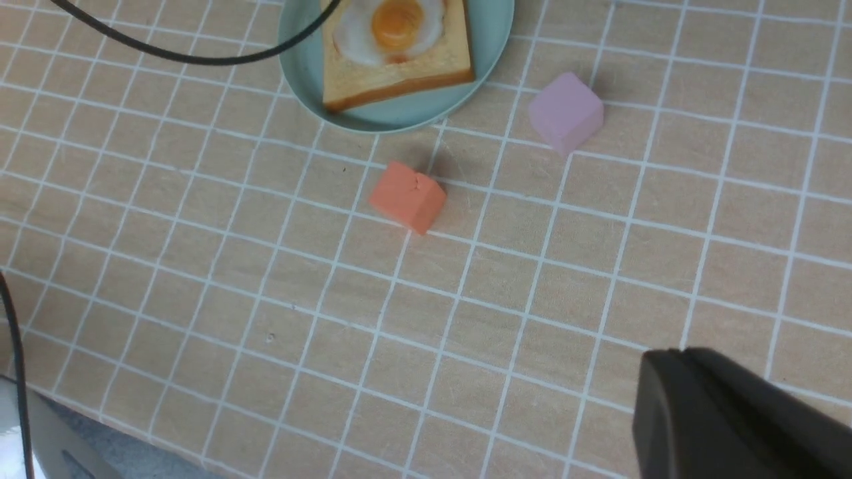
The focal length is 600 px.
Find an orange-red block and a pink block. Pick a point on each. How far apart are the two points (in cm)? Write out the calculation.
Orange-red block: at (409, 197), depth ≈ 40.1 cm
Pink block: at (566, 108), depth ≈ 39.0 cm
Gap in the image plane ≈ 11.6 cm
Depth gap = 40.1 − 39.0 = 1.1 cm
Distance = √(gap in the image plane² + depth gap²) = √(11.6² + 1.1²) = 11.7 cm
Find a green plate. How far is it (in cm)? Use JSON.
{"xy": [401, 114], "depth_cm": 45.3}
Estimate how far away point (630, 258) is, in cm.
39.1
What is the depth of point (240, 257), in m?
0.46
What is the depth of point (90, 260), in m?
0.49
